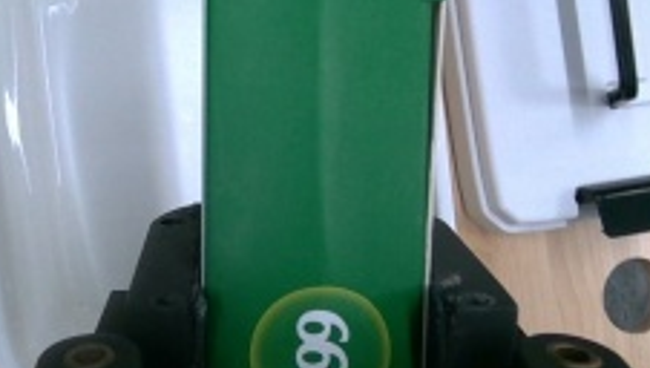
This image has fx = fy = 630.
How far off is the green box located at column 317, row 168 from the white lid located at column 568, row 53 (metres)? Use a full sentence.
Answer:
As the crow flies, the white lid located at column 568, row 53 to the green box located at column 317, row 168 is 0.35 m.
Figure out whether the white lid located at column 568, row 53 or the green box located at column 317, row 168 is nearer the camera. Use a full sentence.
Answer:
In the depth comparison of the green box located at column 317, row 168 and the white lid located at column 568, row 53, the closer one is the green box.
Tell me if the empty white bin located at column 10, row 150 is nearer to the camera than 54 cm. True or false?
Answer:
true
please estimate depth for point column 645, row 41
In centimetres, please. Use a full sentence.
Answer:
Relative to the camera, point column 645, row 41 sits at a depth of 41 cm.
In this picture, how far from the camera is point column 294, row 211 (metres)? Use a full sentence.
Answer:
From the viewpoint of this photo, point column 294, row 211 is 0.08 m away.
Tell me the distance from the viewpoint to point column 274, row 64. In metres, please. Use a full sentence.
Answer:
Point column 274, row 64 lies at roughly 0.08 m from the camera.
